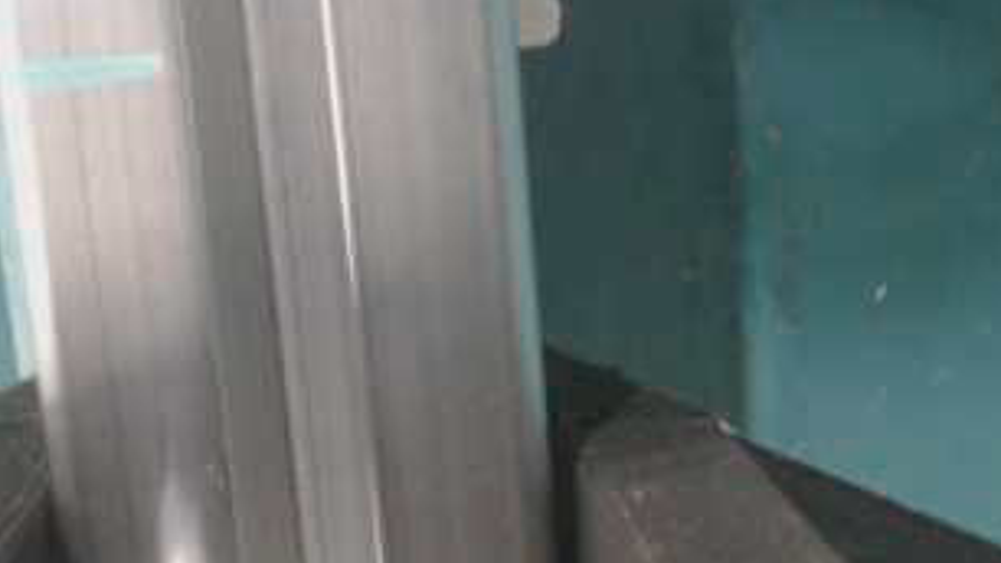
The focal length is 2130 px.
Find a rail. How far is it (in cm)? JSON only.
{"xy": [243, 155], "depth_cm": 11.7}
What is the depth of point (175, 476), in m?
0.120
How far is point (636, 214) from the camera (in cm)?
17.0
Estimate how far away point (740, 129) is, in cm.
16.8
